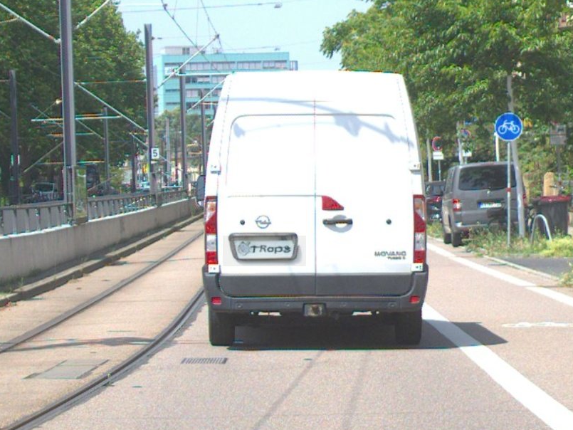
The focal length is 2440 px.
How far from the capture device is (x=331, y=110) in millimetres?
21310

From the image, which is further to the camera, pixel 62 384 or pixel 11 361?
pixel 11 361

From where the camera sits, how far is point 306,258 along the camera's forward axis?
70.1 feet

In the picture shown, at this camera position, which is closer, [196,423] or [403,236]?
[196,423]

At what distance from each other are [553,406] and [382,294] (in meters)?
4.75

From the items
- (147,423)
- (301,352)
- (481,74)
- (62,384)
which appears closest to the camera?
(147,423)

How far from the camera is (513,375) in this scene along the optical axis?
19.5m

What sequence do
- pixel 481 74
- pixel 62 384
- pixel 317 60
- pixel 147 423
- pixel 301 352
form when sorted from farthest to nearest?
pixel 481 74 > pixel 301 352 > pixel 317 60 > pixel 62 384 > pixel 147 423

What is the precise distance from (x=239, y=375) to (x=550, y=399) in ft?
10.4

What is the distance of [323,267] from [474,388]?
332cm

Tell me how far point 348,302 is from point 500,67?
34.5m

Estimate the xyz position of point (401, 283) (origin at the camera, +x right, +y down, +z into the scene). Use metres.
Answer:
(1.00, 0.60, 21.29)

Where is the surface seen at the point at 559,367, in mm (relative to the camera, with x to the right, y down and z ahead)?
(2277, 1264, 20371)

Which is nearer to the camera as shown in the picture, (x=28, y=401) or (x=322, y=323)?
(x=28, y=401)

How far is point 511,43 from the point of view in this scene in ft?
171

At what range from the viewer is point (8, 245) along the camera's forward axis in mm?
34354

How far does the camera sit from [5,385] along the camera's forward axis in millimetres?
18732

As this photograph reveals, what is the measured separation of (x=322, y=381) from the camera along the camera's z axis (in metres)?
18.8

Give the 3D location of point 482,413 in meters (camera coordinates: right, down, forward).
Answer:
(1.31, 1.31, 16.29)

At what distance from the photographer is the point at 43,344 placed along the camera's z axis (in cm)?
2410

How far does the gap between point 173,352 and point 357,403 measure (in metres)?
5.93

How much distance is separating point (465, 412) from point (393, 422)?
3.08ft

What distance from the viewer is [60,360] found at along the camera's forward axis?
70.5 ft
